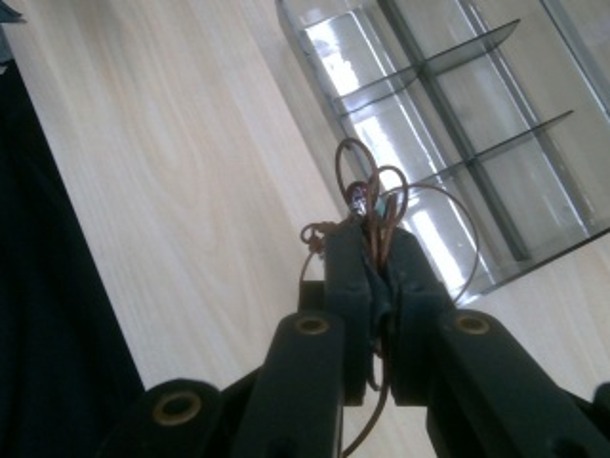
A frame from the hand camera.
What depth does the camera see the spot at 304,182 at in centimetres? Roughly is fine.
24
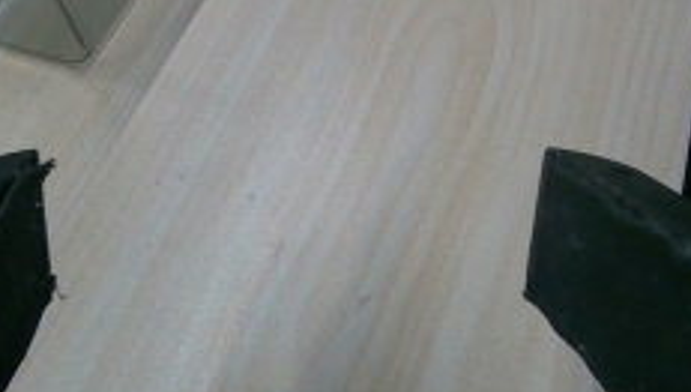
What depth does the camera see the spot at 590,61 at in centimetres? Roughly is fine.
18
